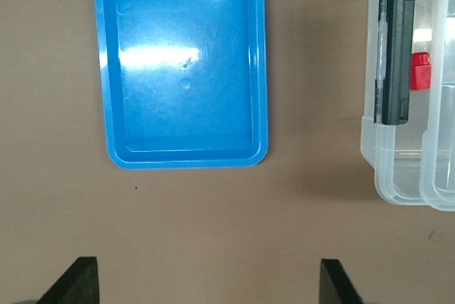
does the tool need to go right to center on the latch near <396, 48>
yes
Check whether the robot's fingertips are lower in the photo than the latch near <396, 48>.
yes
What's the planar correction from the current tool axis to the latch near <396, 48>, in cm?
right by 20.1; up by 14.3
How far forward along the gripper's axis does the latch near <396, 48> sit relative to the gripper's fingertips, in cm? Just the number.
28.8
